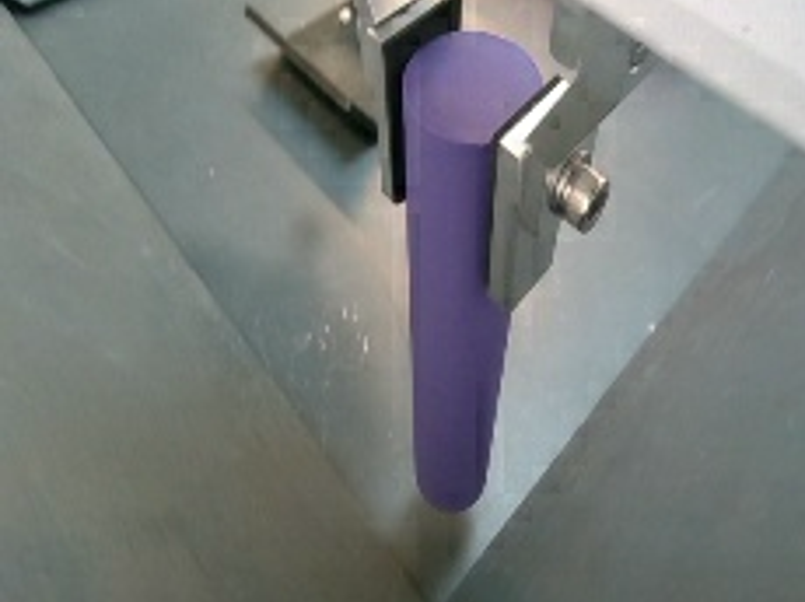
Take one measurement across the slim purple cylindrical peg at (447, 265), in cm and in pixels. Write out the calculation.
Actual size ≈ 14.2 cm
Opposite edges: (419, 481), (479, 33)
Size in pixels = √((479 - 419)² + (481 - 33)²) = 452 px
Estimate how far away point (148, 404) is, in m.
0.216
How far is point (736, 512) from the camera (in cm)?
17.6
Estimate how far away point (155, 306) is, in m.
0.265
